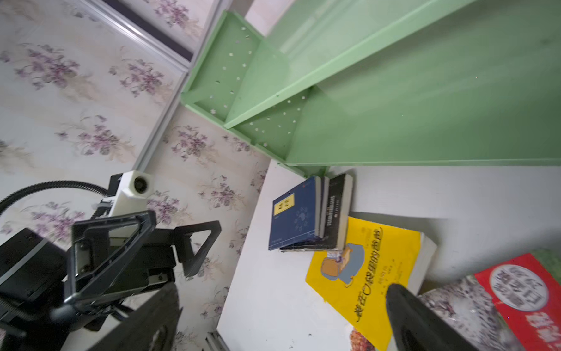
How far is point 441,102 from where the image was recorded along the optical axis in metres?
0.24

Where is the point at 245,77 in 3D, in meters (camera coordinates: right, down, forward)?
(-0.067, -0.178, 0.412)

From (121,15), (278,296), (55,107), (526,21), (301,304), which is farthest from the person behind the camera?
(121,15)

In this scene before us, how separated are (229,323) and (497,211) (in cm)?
65.5

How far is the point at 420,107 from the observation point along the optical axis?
257 mm

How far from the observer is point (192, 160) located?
744 millimetres

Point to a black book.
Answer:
(338, 208)

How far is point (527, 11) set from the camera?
8.09 inches

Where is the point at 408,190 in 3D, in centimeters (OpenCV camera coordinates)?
(21.6, 2.3, 36.1)

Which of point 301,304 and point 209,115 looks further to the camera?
point 301,304

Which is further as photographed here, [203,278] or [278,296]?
[203,278]

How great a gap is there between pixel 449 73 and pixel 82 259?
0.42 m

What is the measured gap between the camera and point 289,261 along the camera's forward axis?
1.715ft

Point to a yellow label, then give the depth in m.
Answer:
[284,204], 0.567 m

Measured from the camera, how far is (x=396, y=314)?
0.08 metres

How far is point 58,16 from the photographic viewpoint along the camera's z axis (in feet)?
1.89

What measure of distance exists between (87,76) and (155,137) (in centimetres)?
23.0

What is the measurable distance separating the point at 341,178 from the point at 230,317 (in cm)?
50.0

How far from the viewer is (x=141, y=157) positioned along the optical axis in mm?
642
